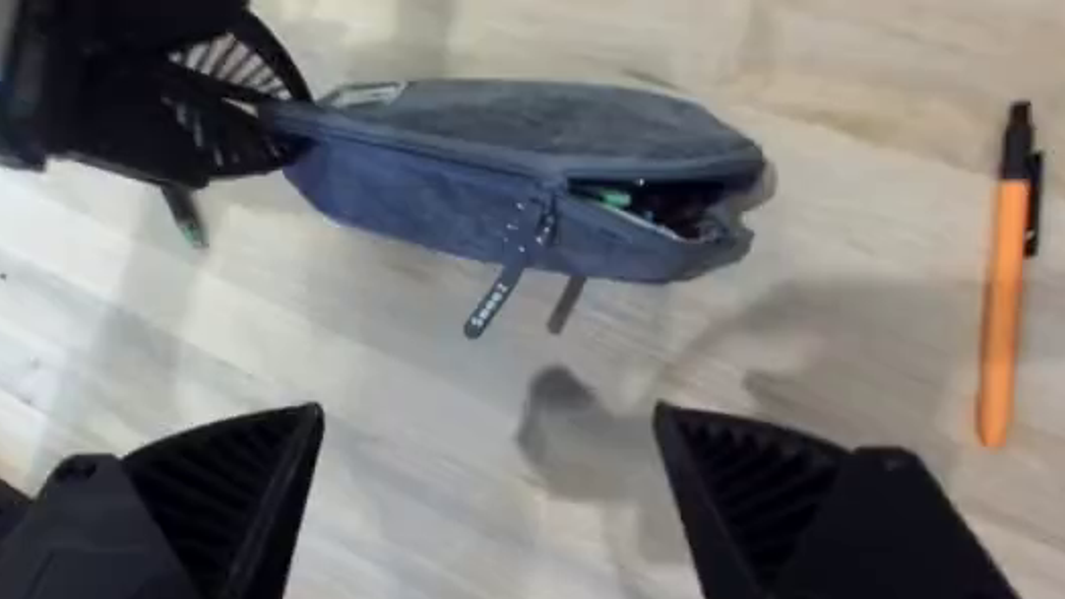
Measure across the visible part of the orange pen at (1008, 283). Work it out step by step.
Physical size ~ 14.3 cm
Edge pixels: (991, 446), (1028, 103)
Size in pixels = sqrt((1028 - 991)**2 + (446 - 103)**2) = 345 px
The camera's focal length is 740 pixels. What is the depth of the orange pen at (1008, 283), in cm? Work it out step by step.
Depth = focal length * physical size / size in pixels = 740 * 14.3 / 345 = 30.7 cm
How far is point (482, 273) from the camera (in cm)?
39.5
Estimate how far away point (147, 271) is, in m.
0.469
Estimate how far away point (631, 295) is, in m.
0.369
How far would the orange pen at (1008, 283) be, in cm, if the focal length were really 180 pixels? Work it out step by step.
Depth = focal length * physical size / size in pixels = 180 * 14.3 / 345 = 7.5 cm
